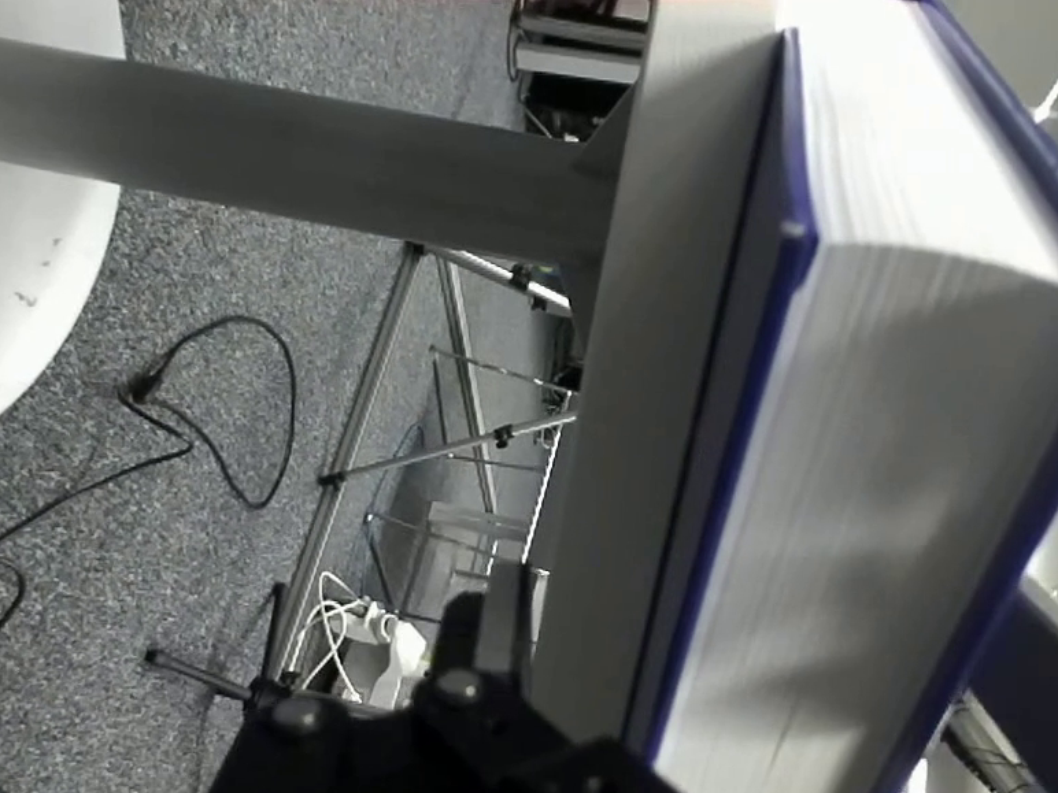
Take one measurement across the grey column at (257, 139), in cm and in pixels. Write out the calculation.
Real size ≈ 8.6 cm
Edge pixels: (245, 207), (267, 86)
Size in pixels = sqrt((267 - 245)^2 + (207 - 86)^2) = 123 px
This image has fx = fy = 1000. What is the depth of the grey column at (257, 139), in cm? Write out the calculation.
Distance = focal length * real size / size in pixels = 1000 * 8.6 / 123 = 69.9 cm
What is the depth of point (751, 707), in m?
0.15
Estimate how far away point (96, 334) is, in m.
1.10
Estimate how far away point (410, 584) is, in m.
2.45
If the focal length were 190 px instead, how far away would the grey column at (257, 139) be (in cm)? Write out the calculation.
Distance = focal length * real size / size in pixels = 190 * 8.6 / 123 = 13.3 cm
